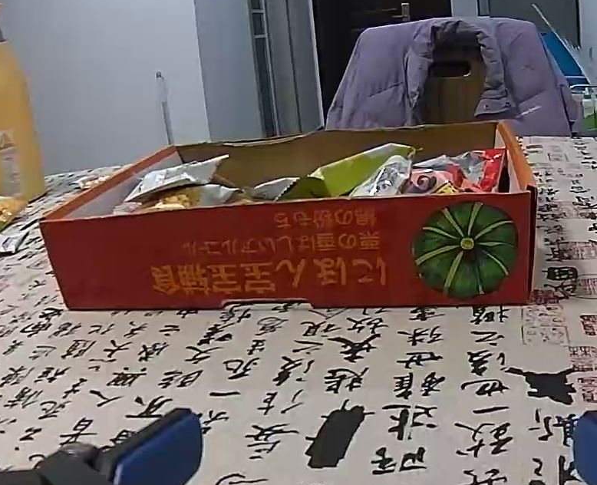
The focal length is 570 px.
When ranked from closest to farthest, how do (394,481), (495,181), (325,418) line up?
(394,481) → (325,418) → (495,181)

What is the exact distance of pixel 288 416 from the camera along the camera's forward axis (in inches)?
9.92

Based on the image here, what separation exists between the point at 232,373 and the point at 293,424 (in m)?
0.058

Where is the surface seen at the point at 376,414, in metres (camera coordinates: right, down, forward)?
(0.033, 0.076, 0.244)

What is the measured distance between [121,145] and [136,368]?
3.021m

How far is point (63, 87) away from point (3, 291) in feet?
9.848

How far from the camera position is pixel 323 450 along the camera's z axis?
226mm

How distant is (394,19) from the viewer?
456.0 cm

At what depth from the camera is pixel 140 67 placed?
293.6cm

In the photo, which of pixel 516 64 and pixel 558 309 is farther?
pixel 516 64

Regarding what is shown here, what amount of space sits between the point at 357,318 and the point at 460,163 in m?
0.157

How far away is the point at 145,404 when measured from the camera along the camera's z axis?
10.94 inches

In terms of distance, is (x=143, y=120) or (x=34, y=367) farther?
(x=143, y=120)

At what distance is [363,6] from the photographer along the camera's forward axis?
4.586 m

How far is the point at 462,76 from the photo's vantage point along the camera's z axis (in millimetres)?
1256

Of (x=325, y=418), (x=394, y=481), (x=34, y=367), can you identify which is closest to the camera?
(x=394, y=481)

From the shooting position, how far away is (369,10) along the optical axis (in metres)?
4.584

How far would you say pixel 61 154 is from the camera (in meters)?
3.228

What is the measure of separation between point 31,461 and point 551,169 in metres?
0.560

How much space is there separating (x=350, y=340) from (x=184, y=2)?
285.5 cm

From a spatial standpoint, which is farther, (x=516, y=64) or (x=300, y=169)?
(x=516, y=64)

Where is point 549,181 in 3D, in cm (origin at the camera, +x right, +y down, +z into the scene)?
(25.2, -6.5, 53.9)

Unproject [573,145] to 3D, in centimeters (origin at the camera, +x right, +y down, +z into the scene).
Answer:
(35.5, -13.3, 68.0)
